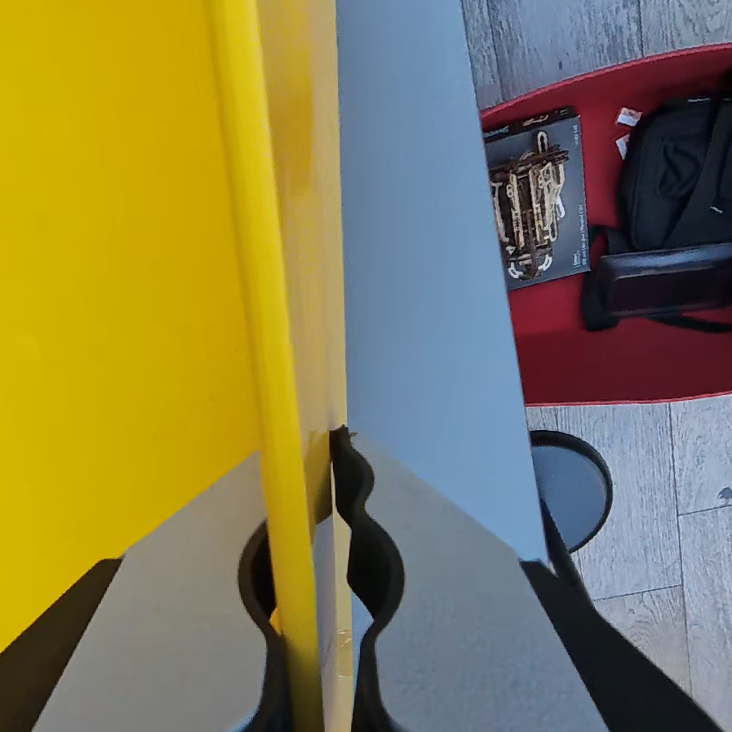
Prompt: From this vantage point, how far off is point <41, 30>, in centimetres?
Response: Point <41, 30> sits about 15.9 centimetres away.

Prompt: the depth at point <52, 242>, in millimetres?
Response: It's roughly 171 millimetres from the lens.

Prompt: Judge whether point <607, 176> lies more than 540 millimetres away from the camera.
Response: Yes

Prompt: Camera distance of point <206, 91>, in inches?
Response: It's 6.2 inches away.

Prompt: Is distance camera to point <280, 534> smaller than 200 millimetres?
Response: Yes

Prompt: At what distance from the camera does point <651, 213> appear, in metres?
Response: Roughly 0.889 metres.

